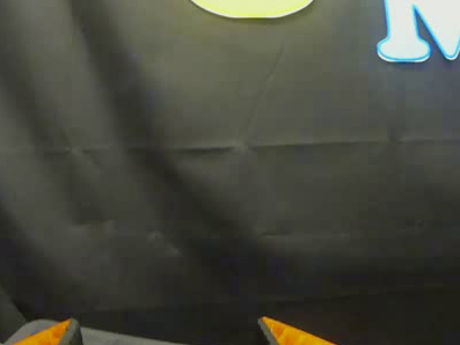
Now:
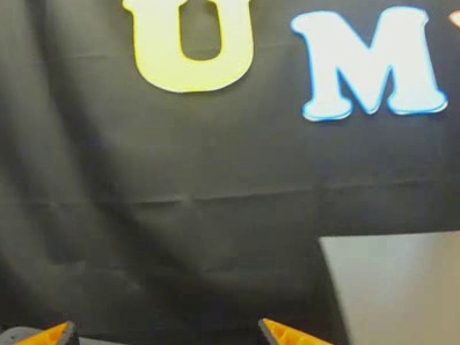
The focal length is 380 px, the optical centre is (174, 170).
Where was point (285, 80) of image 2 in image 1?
[355, 15]
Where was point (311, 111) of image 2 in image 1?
[386, 51]
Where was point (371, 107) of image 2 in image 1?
[451, 52]
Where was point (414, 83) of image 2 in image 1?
out of view
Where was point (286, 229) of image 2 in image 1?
[355, 186]
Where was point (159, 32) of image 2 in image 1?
out of view
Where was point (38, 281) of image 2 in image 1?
[57, 247]
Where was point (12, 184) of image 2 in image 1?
[25, 129]
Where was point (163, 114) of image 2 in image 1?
[213, 44]
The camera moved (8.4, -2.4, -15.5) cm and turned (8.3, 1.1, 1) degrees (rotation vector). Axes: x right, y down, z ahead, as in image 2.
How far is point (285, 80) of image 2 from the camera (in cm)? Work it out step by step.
In image 1: (355, 15)
Lens distortion: too large to triangulate
Depth by eye ≈ 82.8 cm
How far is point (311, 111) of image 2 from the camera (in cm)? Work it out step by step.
In image 1: (386, 51)
Lens distortion: too large to triangulate
Depth by eye ≈ 82.1 cm
